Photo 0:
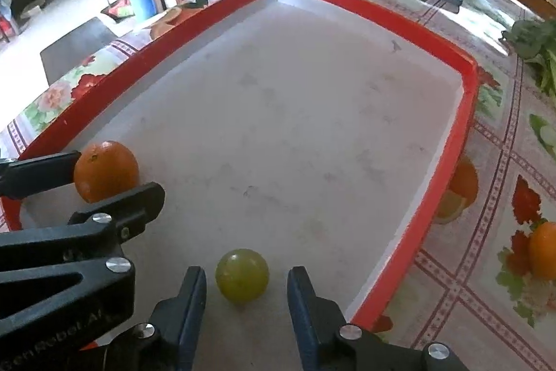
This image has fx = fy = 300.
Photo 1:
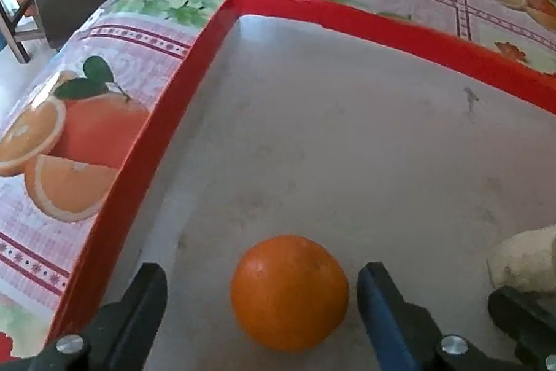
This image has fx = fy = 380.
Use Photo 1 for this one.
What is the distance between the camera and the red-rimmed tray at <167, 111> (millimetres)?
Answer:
136
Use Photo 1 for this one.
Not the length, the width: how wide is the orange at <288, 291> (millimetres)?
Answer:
34
